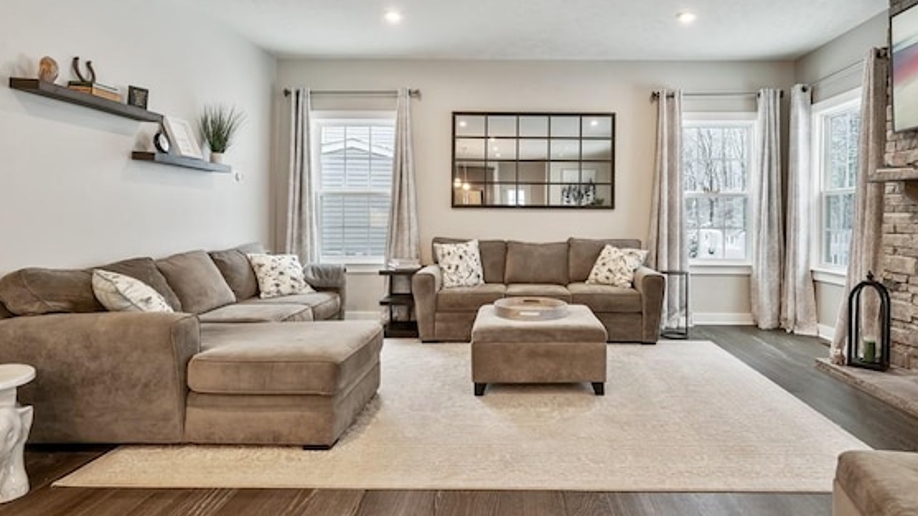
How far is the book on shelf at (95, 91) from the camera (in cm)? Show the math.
Edges: (67, 82), (123, 97)
True size ≈ 34.3 cm
Apparent size = sqrt((123 - 67)^2 + (97 - 82)^2) = 58 px
Focal length ≈ 520 px
Depth = focal length * true size / apparent size = 520 * 34.3 / 58 = 307.5 cm
